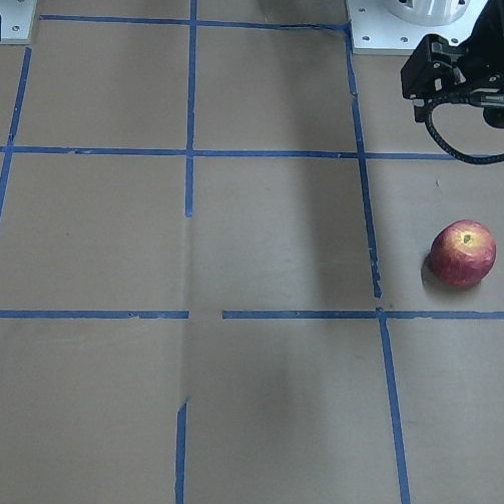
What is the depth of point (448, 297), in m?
0.882
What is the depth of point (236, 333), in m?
0.842
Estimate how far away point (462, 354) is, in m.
0.842
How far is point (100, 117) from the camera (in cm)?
99.5
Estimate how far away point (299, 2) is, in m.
1.113
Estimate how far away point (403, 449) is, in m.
0.784
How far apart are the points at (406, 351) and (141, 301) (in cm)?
32.7
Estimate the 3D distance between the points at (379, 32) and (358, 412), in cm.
58.6
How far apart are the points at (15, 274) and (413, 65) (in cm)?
54.9
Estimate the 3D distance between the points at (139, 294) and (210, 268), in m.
0.094
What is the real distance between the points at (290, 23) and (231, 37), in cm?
9.6
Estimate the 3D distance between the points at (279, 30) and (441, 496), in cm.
69.7
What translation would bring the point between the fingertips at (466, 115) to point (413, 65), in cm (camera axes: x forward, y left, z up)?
-6.9, 6.7, 3.3
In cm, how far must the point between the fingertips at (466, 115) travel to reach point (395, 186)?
30.6
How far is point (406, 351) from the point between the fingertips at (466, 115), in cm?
31.7
